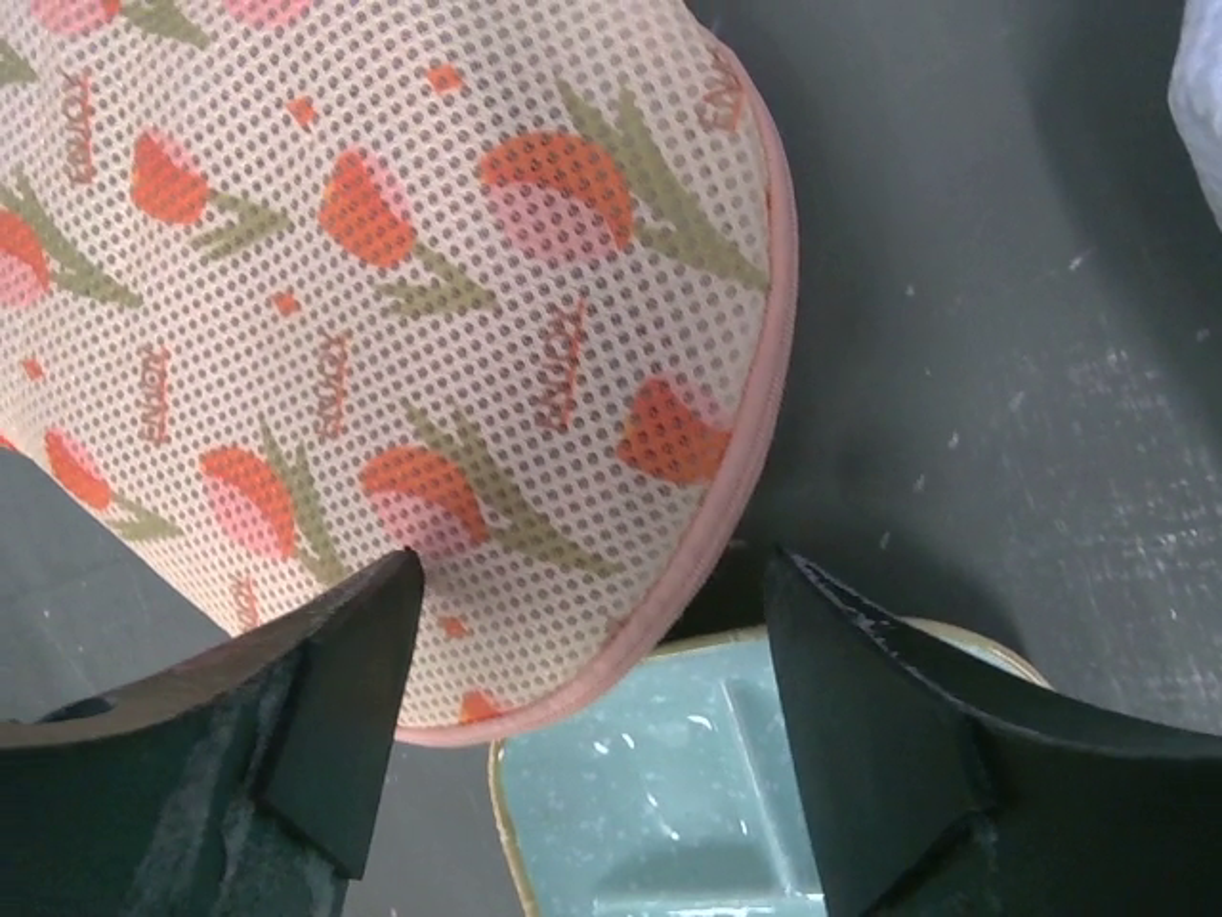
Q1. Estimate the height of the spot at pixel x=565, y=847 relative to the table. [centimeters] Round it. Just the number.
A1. 2

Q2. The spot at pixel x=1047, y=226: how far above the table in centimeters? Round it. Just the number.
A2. 0

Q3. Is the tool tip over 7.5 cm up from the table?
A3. no

